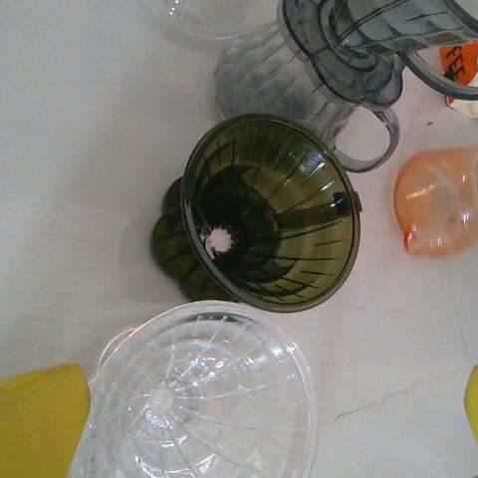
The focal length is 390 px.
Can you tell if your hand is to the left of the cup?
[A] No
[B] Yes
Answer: B
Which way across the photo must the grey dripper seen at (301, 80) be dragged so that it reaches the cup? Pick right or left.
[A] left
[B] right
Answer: B
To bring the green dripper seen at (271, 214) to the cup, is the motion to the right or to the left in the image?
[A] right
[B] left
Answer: A
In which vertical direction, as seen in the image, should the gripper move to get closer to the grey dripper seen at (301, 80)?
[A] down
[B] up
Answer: B
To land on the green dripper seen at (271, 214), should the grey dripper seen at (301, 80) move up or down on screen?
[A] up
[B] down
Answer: B
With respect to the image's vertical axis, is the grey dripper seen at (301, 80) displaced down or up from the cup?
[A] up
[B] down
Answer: A
